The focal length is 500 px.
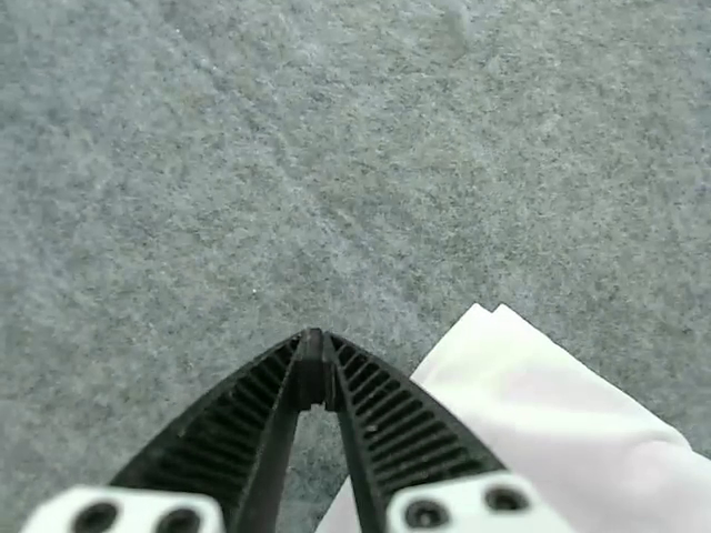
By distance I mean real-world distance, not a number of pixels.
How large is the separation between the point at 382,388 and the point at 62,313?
0.101 m

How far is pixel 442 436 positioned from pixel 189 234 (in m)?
0.102

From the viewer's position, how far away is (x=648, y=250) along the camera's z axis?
173 millimetres

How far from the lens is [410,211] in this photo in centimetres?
16.7

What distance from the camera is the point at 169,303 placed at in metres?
0.152

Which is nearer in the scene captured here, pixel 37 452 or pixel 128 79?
pixel 37 452

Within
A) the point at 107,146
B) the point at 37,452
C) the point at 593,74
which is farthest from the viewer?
the point at 593,74

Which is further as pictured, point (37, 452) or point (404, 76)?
point (404, 76)

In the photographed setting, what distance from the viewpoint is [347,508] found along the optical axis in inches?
5.67

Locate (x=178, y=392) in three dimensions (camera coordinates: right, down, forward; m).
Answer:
(-0.048, 0.038, 0.146)

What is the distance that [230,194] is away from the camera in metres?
0.161

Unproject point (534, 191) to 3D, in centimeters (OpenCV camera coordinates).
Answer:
(6.5, -2.4, 17.3)

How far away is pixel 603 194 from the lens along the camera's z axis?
17.6 centimetres

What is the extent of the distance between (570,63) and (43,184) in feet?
0.605

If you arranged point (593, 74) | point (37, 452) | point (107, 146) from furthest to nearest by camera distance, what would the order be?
point (593, 74)
point (107, 146)
point (37, 452)

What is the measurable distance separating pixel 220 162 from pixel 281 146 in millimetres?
21

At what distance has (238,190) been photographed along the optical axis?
0.531 ft

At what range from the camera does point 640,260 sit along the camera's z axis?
171 millimetres

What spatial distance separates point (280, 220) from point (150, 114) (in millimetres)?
55

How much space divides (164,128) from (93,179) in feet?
0.089

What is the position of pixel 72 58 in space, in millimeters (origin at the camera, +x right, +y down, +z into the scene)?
(-89, -66, 166)

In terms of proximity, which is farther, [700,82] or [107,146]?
[700,82]

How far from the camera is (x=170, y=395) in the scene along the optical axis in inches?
5.74
